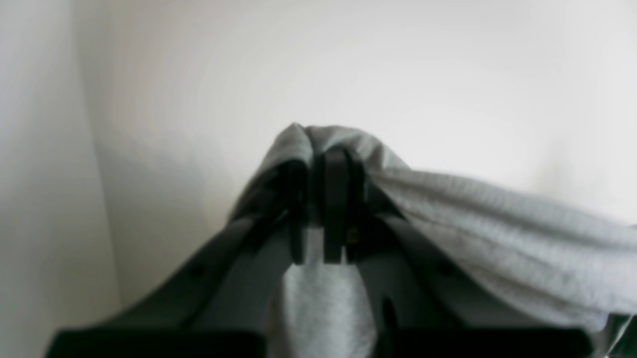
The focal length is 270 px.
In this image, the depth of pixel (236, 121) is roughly 0.51 m.
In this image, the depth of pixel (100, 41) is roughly 0.48 m.
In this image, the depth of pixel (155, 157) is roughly 0.54 m.
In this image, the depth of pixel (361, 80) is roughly 0.48 m.
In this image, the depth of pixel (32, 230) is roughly 0.44 m.
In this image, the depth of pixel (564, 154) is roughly 0.50 m.
